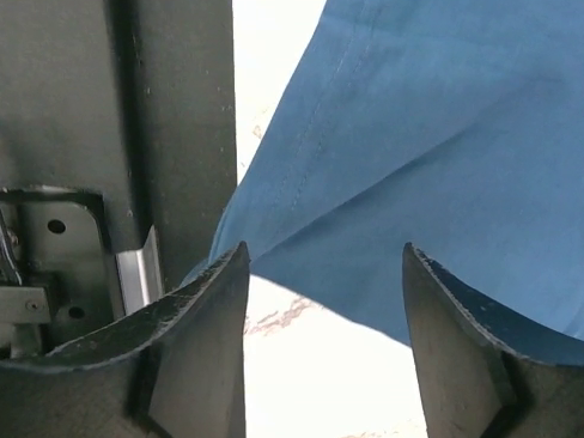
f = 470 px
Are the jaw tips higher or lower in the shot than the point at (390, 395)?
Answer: The jaw tips are higher in the shot.
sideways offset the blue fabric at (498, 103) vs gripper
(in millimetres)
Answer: 64 mm right, approximately.
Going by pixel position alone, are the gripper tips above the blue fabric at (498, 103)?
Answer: No.
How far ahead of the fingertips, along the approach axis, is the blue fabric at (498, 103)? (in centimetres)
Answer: Looks like 5.4 cm.
